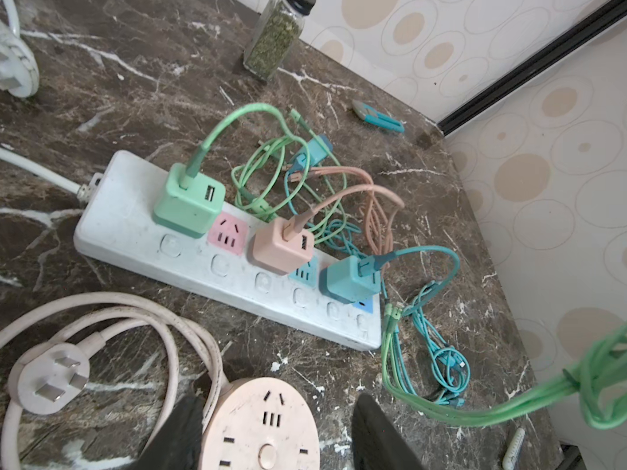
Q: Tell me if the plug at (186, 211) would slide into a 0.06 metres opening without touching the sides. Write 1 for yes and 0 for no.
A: 1
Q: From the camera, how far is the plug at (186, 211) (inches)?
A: Close to 8.1 inches.
